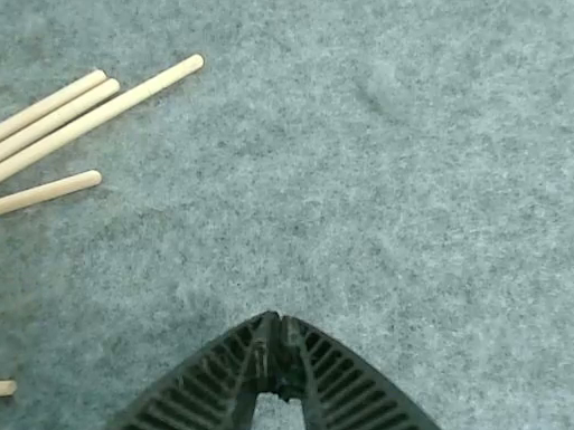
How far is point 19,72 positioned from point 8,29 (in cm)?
2.7

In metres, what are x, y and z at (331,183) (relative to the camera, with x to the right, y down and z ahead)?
(0.016, -0.011, 0.182)

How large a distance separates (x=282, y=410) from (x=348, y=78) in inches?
5.02

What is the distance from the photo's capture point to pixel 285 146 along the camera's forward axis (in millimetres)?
191

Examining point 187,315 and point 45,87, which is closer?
point 187,315

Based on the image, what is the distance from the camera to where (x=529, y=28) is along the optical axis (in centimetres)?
20.5

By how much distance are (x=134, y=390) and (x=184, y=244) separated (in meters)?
0.050

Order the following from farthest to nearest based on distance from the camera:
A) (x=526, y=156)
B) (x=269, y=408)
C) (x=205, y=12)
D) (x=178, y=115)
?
(x=205, y=12), (x=178, y=115), (x=526, y=156), (x=269, y=408)

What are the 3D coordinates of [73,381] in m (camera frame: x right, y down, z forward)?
(-0.067, 0.053, 0.162)

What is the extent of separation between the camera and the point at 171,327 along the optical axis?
166 mm

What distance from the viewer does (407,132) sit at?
18.9cm

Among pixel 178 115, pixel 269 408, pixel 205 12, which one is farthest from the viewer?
pixel 205 12

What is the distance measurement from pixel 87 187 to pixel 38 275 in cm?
3.6

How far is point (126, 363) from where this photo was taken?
16.3cm

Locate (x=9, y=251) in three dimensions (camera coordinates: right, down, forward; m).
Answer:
(-0.098, 0.013, 0.184)

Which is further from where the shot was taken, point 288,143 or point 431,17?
point 431,17

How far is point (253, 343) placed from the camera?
0.112 metres

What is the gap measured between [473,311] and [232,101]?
120 mm

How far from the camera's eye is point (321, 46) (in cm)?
21.1

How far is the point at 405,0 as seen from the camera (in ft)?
0.717

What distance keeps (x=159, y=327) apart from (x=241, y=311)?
0.027 m

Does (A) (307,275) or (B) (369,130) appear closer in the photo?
(A) (307,275)

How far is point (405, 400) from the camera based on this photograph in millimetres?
91
